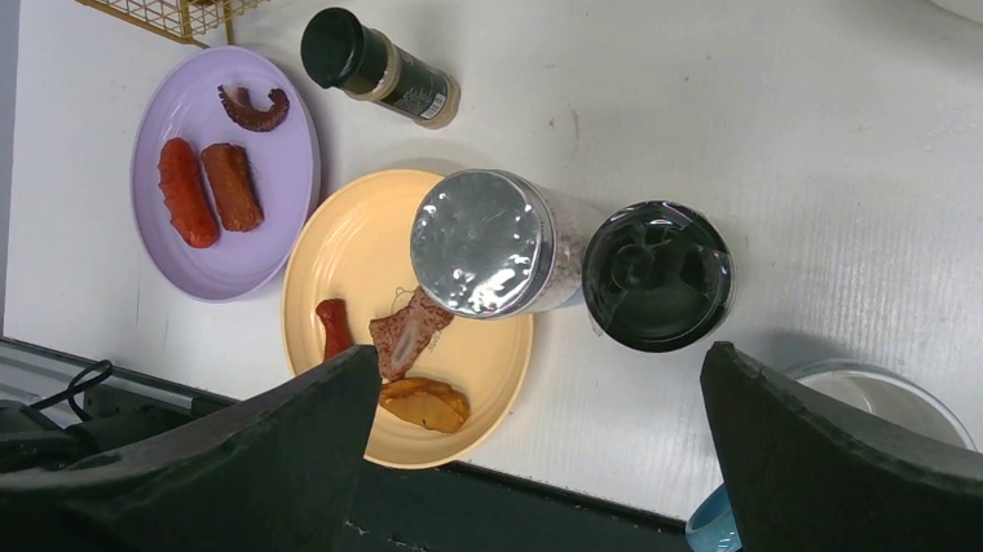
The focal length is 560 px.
<question>If the black-lidded cup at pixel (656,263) were nudged away from the picture's centre line, which way would it travel, right or left?
1) right
2) left</question>
<answer>1</answer>
<question>Someone behind the camera is looking at the black-lidded cup. Which way should they turn their head to see the dark spice jar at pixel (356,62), left or right?
1) right
2) left</question>
<answer>2</answer>
